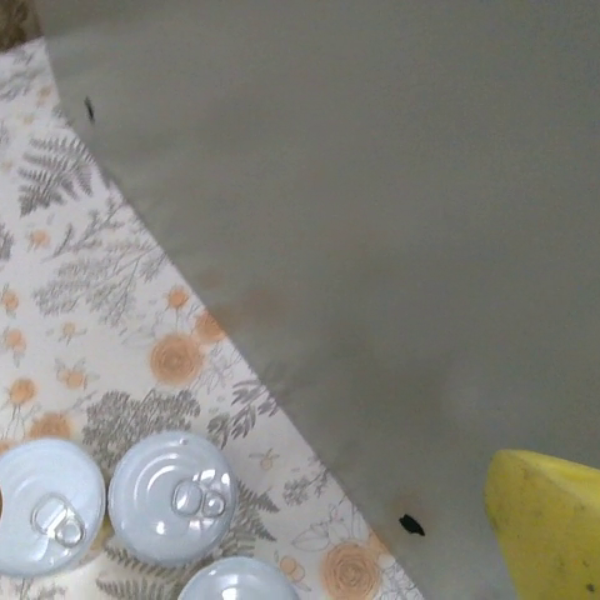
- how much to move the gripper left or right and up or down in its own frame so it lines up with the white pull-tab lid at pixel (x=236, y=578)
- 1 mm to the right, then 183 mm down.
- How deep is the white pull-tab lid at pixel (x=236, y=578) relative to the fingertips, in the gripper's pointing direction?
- Approximately 104 mm.
